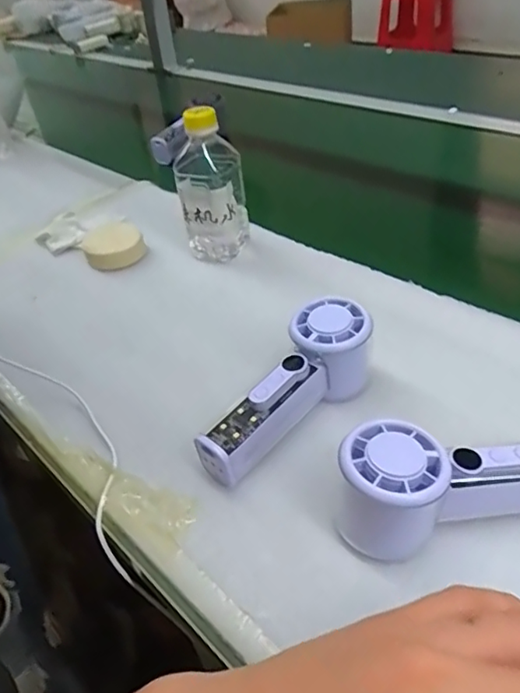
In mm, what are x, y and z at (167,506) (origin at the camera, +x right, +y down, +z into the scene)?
(-58, 100, 348)

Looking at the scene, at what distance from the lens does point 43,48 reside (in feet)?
5.560

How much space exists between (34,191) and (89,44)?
683 millimetres

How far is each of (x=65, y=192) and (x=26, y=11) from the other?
1149mm

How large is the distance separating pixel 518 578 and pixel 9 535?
0.586 metres

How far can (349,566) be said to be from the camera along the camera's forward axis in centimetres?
31.6

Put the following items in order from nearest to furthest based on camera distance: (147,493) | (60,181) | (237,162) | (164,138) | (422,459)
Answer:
(422,459) → (147,493) → (237,162) → (164,138) → (60,181)

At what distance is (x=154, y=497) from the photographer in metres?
0.357

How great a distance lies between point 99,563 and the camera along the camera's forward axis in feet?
2.609

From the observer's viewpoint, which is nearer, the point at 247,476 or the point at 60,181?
the point at 247,476

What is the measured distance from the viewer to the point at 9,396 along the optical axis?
1.463 feet

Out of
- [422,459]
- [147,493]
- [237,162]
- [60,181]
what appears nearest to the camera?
[422,459]

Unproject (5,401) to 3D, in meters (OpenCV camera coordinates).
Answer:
(-0.205, 0.044, 0.446)

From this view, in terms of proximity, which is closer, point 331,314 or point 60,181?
point 331,314

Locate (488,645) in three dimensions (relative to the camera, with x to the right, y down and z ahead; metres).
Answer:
(0.080, 0.104, 0.193)

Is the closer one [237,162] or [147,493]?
[147,493]

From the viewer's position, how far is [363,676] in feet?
0.616

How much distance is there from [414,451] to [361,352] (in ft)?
0.427

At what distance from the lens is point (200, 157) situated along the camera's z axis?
550 millimetres

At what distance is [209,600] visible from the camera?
0.304 m

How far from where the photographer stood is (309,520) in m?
0.337

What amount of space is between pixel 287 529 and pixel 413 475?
9.0 cm

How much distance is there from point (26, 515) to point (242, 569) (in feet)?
1.864
